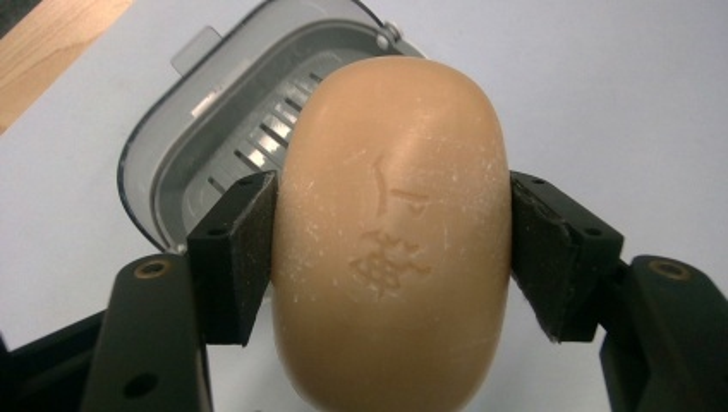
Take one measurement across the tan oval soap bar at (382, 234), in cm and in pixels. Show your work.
Actual span ≈ 5.6 cm
Opposite edges: (275, 234), (509, 234)
Span in pixels = 509 - 275 = 234 px
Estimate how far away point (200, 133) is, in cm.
15.7
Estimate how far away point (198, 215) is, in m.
0.158
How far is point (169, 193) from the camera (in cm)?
15.3
